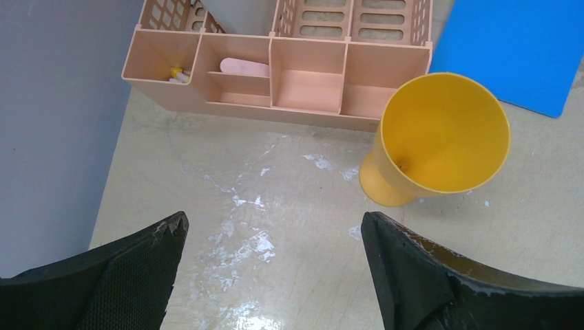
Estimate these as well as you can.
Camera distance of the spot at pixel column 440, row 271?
8.2 cm
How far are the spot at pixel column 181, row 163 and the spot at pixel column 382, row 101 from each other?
27.3 cm
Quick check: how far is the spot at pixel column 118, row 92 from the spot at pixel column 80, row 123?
7.5 cm
